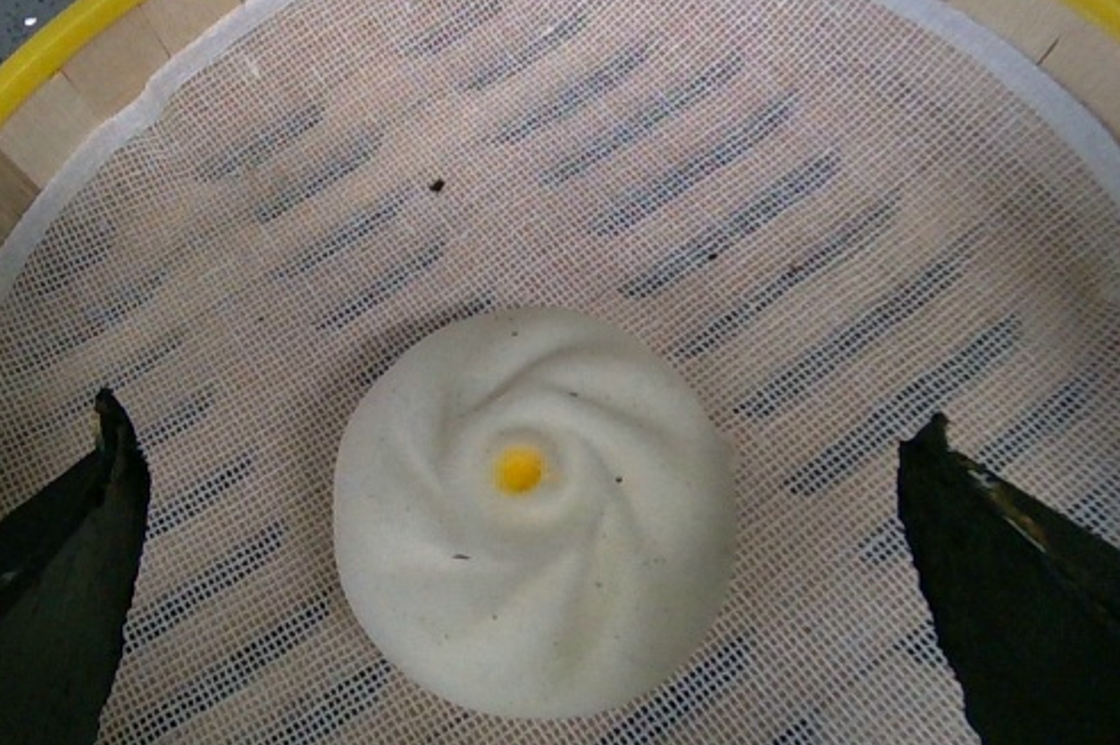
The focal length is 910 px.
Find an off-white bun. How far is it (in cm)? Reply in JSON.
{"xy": [555, 598], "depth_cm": 10.9}
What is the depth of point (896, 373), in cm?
14.7
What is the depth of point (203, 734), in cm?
13.5
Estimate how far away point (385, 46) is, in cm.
18.1
